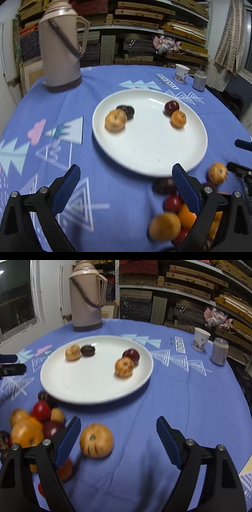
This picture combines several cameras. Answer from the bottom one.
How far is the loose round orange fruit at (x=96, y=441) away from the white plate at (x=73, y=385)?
Estimated: 139mm.
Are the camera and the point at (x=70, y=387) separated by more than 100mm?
yes
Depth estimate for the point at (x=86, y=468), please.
That's 123mm.
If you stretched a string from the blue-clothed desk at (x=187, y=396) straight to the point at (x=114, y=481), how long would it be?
About 206mm apart.
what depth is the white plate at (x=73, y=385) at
Maybe 226mm.
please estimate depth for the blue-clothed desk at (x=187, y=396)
Close to 226mm.
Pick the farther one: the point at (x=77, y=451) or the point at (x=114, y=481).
The point at (x=77, y=451), it's more distant.
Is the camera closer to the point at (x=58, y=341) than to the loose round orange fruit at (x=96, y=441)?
no
